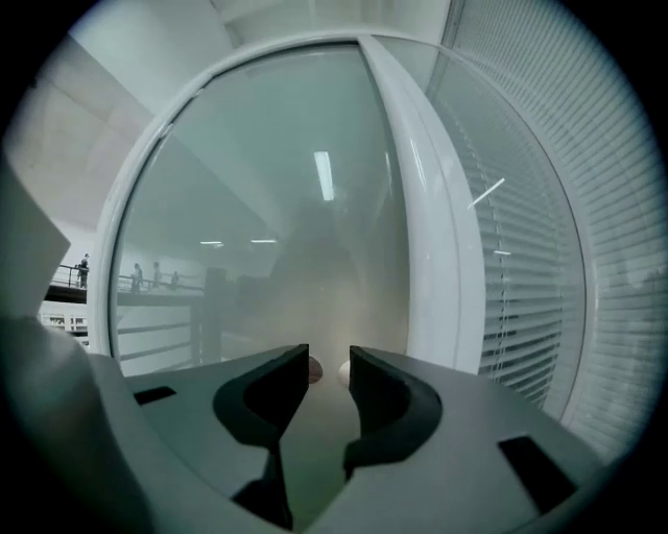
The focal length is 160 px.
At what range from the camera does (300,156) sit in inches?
8.93

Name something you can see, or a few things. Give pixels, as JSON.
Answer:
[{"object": "fittings", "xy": [341, 370]}]

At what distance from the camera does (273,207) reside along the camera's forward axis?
217 mm

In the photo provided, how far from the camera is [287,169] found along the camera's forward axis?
225mm

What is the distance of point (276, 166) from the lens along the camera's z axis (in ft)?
0.749

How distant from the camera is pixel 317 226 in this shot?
206 mm

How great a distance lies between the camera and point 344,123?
0.231m

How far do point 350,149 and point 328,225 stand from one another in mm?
141

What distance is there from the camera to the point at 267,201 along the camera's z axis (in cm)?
21.9

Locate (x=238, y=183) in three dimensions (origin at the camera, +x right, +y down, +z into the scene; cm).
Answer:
(-16.5, -14.5, 23.1)

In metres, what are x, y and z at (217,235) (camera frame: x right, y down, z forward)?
(-0.194, -0.052, 0.227)

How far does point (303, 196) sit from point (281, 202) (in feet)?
0.111

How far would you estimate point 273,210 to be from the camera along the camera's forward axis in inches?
8.50

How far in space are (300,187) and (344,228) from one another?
96 mm
